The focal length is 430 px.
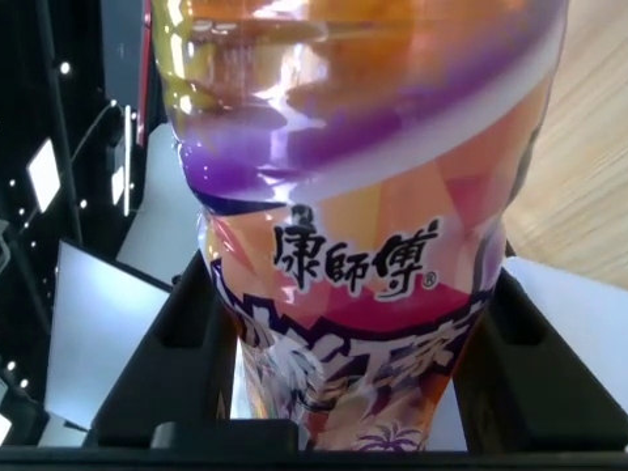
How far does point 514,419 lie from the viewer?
7.0 cm

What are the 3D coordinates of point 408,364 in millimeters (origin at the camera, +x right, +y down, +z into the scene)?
(18, 25, 83)

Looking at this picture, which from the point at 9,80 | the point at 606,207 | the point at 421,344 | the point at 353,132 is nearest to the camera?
the point at 353,132

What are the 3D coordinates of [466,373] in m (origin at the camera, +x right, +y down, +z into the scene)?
(0.033, 0.030, 0.094)

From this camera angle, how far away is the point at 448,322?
0.078 metres

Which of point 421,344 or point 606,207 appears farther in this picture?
point 606,207

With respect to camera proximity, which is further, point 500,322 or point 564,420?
point 500,322

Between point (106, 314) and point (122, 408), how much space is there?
70.2 cm

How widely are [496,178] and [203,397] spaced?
0.058m

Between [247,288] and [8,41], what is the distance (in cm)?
357.7

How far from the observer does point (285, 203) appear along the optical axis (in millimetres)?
64

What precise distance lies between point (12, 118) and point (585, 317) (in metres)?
3.671

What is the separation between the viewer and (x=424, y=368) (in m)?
0.085

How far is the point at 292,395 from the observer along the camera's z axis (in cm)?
8.8

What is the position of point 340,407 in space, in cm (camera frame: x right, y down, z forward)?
(0.5, 3.5, 8.7)

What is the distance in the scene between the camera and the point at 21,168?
313.3 centimetres

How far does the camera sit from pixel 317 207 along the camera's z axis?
0.207 ft

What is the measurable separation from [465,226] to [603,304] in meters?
0.105

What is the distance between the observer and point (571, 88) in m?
0.252

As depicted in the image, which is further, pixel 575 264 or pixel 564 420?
pixel 575 264

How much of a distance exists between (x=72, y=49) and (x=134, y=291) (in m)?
3.435

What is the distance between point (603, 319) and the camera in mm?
135

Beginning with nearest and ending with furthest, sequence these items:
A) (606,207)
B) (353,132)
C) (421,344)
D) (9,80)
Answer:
(353,132), (421,344), (606,207), (9,80)
